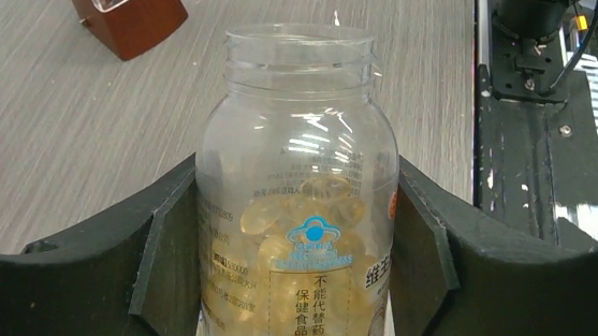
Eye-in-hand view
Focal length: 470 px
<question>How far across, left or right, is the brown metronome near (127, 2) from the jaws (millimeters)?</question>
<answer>Left: 173 mm.</answer>
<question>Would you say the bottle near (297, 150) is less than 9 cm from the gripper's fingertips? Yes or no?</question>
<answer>Yes.</answer>
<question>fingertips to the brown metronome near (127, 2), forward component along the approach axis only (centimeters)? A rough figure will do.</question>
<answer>Around 30 cm.</answer>
